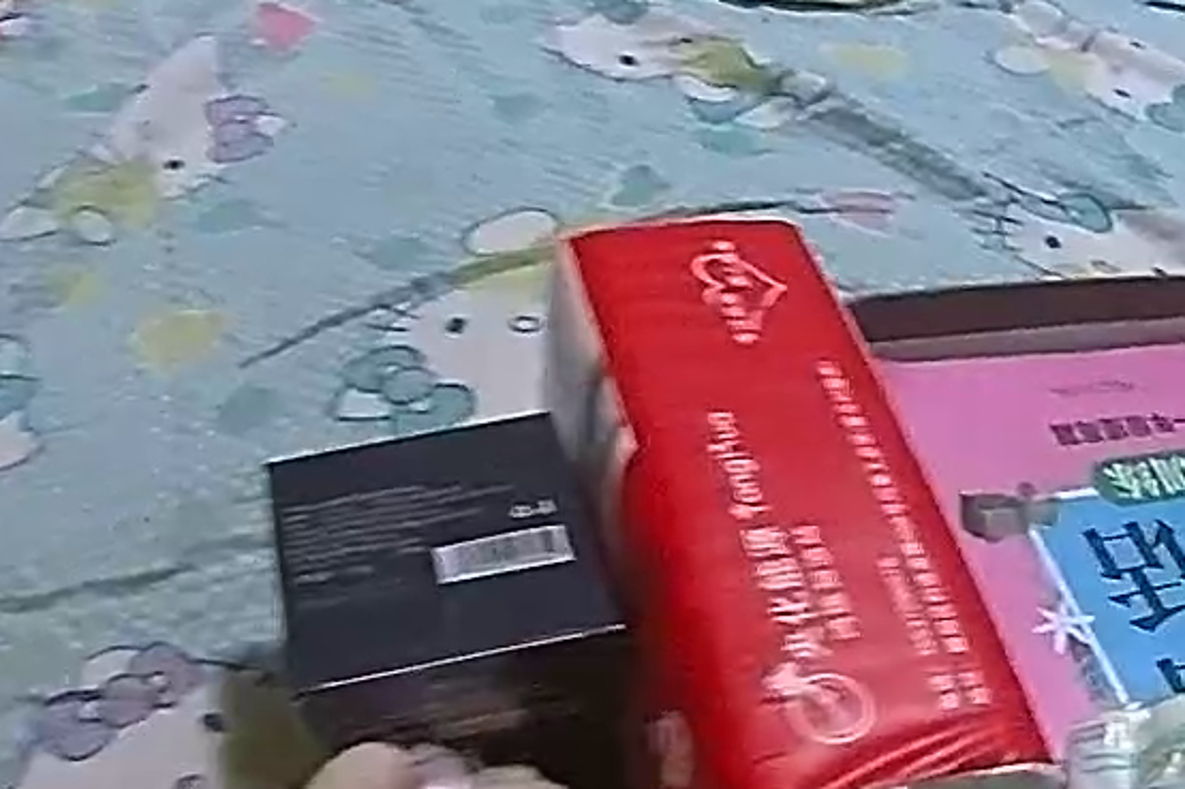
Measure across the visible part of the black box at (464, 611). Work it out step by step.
Physical size ≈ 7.6 cm
Opposite edges: (280, 626), (619, 599)
Size in the image = sqrt((619 - 280)^2 + (626 - 599)^2) = 340 px
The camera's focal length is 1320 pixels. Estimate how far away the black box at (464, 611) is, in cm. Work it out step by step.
Distance from the camera = focal length * physical size / size in the image = 1320 * 7.6 / 340 = 29.5 cm
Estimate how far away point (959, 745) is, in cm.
24.9
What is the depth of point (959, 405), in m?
0.41
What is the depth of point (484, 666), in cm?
28.3
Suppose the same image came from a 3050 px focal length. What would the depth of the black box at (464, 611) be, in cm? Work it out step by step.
Distance from the camera = focal length * physical size / size in the image = 3050 * 7.6 / 340 = 68.2 cm
